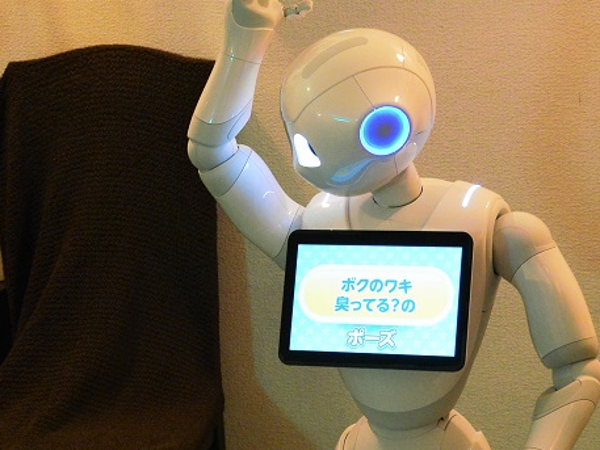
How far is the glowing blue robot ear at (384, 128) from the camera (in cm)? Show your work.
Opposite edges: (358, 130), (411, 130)
Actual span ≈ 6.6 cm
Span in the image = 411 − 358 = 53 px
Focal length ≈ 1770 px
Depth = focal length × actual span / span in the image = 1770 × 6.6 / 53 = 220.4 cm
